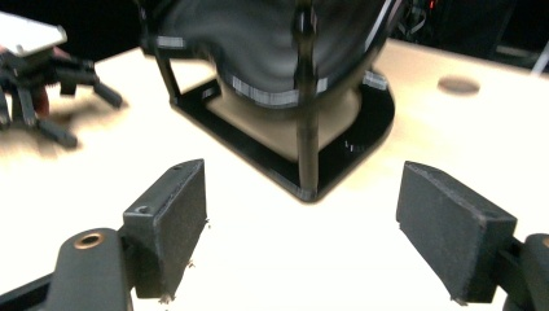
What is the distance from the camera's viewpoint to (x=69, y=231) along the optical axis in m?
0.257

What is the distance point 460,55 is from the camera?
1.573 m

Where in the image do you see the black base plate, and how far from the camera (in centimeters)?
(350, 148), 28.3 centimeters

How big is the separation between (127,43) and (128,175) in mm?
1085

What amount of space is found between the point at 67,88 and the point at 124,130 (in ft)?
0.356

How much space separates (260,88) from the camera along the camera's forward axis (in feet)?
0.649

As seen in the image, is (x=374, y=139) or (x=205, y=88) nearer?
(x=374, y=139)

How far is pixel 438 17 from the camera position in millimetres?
1579

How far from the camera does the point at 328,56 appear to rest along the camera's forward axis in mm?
196

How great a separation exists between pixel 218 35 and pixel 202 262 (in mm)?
201

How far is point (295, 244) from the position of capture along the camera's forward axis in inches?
8.93

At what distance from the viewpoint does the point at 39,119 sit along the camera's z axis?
0.328 m

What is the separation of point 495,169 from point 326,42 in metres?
0.202

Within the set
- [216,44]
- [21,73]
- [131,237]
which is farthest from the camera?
[21,73]

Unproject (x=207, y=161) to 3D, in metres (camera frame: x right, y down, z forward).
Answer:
(-0.073, 0.007, 0.309)

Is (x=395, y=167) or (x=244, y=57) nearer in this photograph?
(x=244, y=57)

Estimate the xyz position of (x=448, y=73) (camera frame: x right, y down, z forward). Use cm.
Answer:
(24.2, -11.3, 38.7)

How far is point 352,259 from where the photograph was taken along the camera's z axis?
213 mm
